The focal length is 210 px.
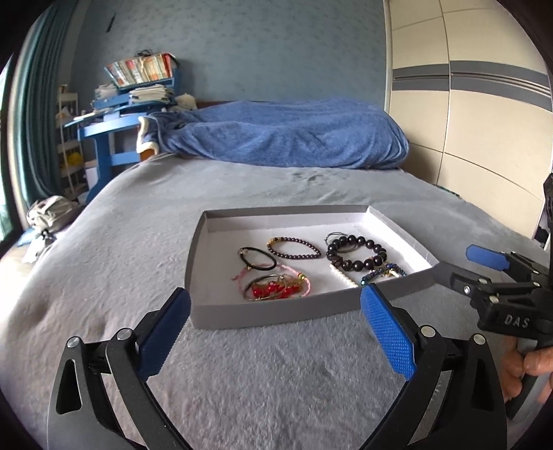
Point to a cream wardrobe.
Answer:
(484, 121)

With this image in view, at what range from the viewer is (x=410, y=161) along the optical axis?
151.1 cm

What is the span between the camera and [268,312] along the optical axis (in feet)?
0.55

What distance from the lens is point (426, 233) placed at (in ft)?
1.22

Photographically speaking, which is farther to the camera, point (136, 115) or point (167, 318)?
point (136, 115)

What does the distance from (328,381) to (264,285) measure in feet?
0.40

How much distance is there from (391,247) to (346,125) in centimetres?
89.5

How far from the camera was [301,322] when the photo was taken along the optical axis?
0.611ft

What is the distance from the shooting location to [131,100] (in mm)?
883

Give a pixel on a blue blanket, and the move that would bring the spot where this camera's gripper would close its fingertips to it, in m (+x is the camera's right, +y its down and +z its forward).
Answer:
[286, 142], offset (0.047, -0.434, 0.796)

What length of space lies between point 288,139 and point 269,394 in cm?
97.0

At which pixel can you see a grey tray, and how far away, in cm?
(276,315), 17.3 cm

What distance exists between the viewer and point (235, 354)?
0.15m

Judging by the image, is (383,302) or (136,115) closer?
(383,302)

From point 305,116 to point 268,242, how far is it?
3.277 ft

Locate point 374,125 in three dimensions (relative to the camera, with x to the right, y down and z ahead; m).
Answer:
(0.506, -0.535, 0.926)

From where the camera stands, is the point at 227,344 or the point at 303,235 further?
the point at 303,235

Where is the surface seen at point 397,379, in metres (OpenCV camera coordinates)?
(0.101, 0.125, 0.122)

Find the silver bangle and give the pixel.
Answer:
(262, 287)

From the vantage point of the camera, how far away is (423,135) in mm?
1314

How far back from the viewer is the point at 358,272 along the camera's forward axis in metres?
0.25
